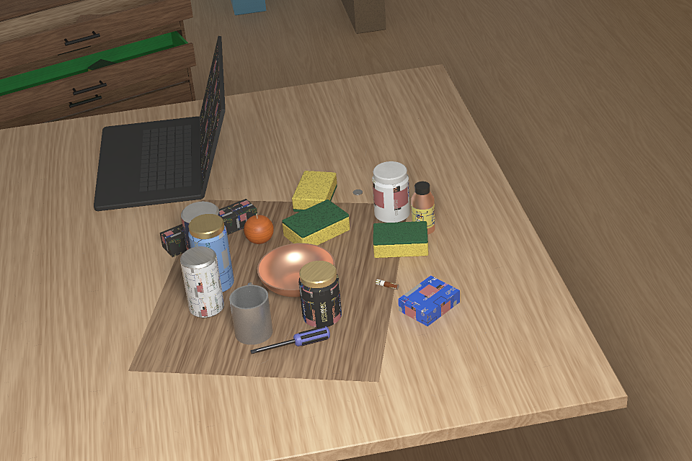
### Now find how far the jar near (391, 192) is from the sponge near (316, 224). [m] Digits only.
0.16

### What would you say the width of the mug is, in m? Digits only.
0.07

### Distance of the bowl near (287, 266) relative to the mug near (251, 314), in m? Digits only.
0.23

### How much jaw opening does the jar near (391, 192) require, in m? Digits only.
0.07

### What is the distance between the camera and the sponge near (316, 224), in m? Digits only.
2.38

### How long is the sponge near (316, 224) from one end to the other, in m? Digits only.
0.13

### How far away from the viewer does the bowl sit, in m? Digits only.
2.32

